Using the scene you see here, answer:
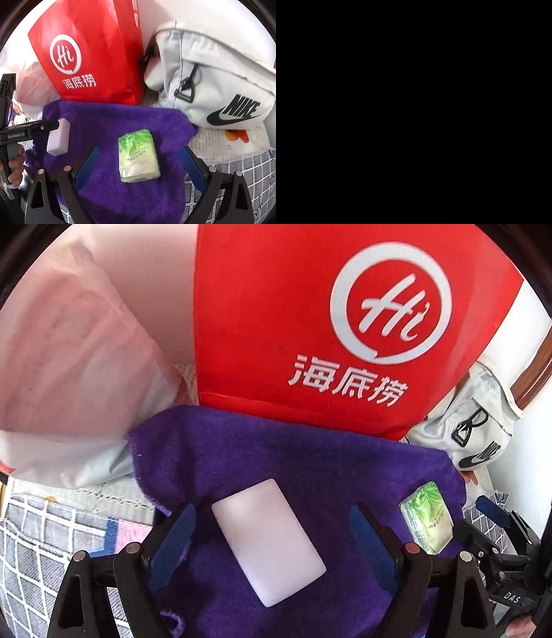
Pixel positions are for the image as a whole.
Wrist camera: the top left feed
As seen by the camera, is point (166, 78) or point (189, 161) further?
point (166, 78)

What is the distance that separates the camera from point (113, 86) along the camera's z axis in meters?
0.178

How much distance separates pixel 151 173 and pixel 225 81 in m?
0.167

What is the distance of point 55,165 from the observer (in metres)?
0.162

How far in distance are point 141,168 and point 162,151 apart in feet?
0.142

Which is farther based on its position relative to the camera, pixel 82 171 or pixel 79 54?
pixel 79 54

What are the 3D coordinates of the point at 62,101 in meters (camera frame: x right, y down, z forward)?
(-0.221, -0.046, 0.239)

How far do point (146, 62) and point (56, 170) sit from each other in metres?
0.305

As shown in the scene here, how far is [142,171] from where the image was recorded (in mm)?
128

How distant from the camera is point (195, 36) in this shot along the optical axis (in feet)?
0.316

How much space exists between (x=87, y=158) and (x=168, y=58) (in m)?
0.163

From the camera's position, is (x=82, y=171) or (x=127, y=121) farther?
(x=127, y=121)

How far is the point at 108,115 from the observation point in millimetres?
212

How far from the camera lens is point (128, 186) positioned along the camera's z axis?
137 mm

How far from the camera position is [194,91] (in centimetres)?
14.4

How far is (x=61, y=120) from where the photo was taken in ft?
0.655

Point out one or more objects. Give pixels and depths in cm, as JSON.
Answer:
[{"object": "green tissue pack", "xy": [138, 157], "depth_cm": 14.0}]

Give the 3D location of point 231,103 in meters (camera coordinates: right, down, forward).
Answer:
(0.145, -0.022, 0.122)
